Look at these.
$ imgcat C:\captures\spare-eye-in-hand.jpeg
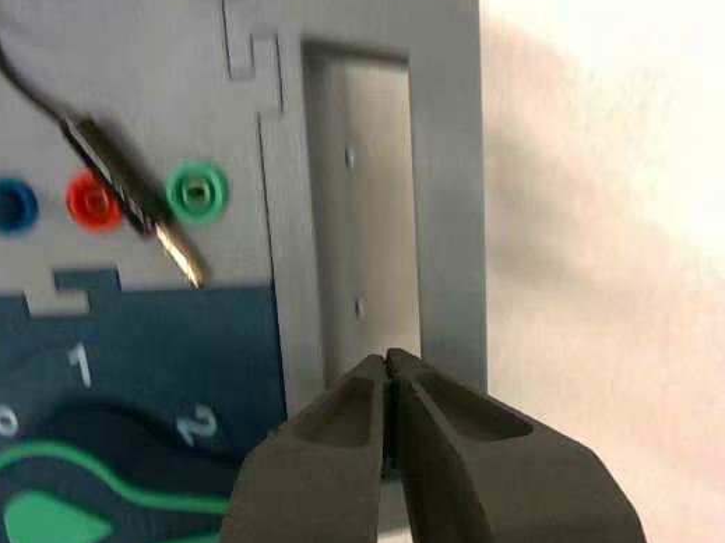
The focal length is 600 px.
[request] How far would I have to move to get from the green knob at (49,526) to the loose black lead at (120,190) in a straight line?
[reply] 7.8 centimeters.
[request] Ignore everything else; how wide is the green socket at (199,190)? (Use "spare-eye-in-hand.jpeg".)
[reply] 1.4 centimeters.
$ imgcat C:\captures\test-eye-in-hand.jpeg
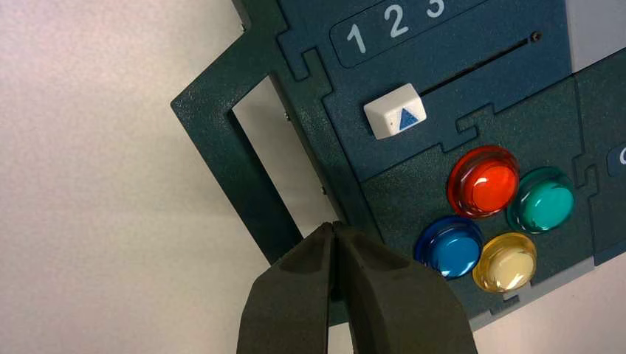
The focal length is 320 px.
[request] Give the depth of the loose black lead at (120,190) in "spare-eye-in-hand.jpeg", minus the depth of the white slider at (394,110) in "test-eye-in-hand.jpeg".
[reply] 2.3 centimeters.
